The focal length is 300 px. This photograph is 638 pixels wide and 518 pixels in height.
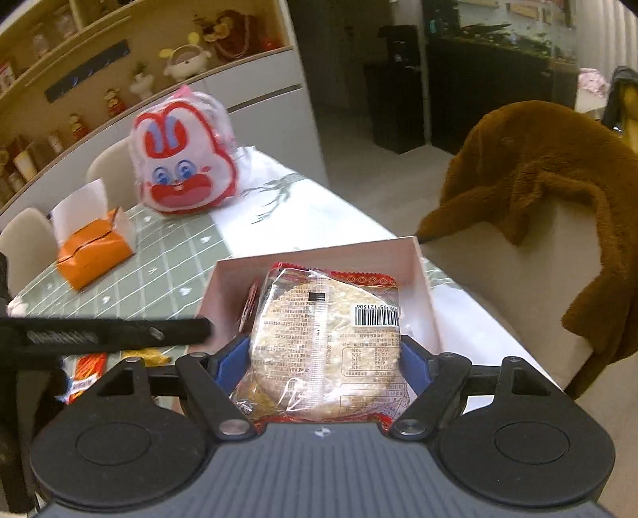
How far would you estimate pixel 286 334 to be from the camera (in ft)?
0.432

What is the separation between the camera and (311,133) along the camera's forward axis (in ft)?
4.518

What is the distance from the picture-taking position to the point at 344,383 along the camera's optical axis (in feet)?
0.378

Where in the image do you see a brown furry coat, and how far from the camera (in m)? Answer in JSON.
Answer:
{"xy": [559, 179], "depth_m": 0.343}

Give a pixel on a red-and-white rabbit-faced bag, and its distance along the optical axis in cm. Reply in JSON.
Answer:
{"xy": [183, 159], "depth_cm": 42.7}

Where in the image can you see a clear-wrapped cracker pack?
(325, 331)

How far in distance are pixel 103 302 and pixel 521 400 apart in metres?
0.514

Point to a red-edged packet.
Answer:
[252,305]

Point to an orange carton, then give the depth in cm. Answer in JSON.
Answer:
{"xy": [93, 255], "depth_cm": 40.8}

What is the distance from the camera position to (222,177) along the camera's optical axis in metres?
0.457

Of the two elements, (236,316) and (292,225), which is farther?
(292,225)

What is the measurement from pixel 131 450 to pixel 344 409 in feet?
0.279

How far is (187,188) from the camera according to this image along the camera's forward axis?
456 millimetres

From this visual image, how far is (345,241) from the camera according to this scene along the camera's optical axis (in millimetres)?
363

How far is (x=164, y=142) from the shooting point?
1.340ft

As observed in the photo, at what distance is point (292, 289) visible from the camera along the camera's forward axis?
0.491 ft

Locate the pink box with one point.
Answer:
(412,286)

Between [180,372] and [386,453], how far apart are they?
0.200ft

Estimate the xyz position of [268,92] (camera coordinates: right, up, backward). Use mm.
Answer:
(-228, 751, -1181)

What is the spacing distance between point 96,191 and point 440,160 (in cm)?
208.1

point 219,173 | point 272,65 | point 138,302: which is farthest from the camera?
point 272,65

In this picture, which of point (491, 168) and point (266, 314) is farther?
point (491, 168)

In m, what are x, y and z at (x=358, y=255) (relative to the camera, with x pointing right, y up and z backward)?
(0.037, 0.003, -0.273)
